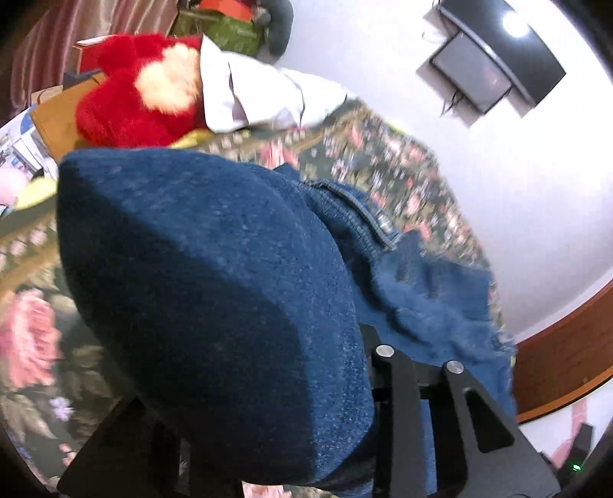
distance from camera to pixel (283, 156) - 256 mm
distance from camera to pixel (217, 138) - 229 mm
distance from camera to pixel (476, 93) - 766 mm
